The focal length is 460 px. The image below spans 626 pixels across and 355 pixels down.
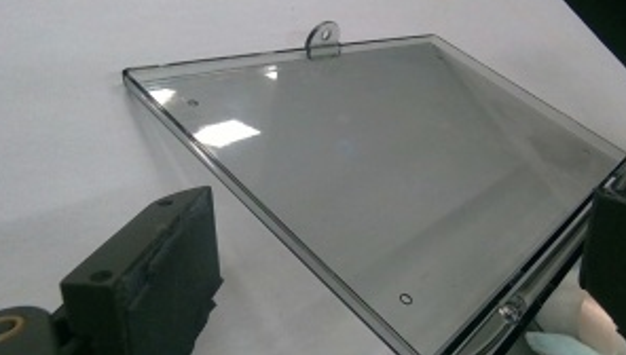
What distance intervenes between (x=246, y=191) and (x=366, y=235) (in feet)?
0.151

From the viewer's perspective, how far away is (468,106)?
25.0cm

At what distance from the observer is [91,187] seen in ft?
0.416

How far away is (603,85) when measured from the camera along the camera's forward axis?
15.48 inches

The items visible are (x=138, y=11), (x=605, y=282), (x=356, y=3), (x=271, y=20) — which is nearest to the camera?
(x=605, y=282)

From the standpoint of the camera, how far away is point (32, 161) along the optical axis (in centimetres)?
12.4

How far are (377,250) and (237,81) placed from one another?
8.1 centimetres

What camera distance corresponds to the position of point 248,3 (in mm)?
209

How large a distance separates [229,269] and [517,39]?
1.029ft

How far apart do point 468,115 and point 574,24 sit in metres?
0.307

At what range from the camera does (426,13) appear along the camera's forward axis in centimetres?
29.3

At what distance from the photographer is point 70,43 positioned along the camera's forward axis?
0.151 m

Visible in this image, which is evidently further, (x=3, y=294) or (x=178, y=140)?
(x=178, y=140)

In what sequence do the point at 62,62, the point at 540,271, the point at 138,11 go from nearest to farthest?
1. the point at 540,271
2. the point at 62,62
3. the point at 138,11

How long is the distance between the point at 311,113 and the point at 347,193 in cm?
3.8

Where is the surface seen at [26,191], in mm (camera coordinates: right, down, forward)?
(-70, 4, 119)

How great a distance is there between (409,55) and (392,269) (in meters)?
0.139

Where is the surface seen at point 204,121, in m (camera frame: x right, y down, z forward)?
(-0.036, -0.018, 0.158)

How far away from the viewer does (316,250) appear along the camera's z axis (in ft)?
0.480

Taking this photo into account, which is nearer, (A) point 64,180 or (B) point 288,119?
(A) point 64,180

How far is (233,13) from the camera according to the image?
0.199m

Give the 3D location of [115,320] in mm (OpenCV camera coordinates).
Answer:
(-27, 20, 65)

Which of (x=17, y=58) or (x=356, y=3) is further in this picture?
(x=356, y=3)
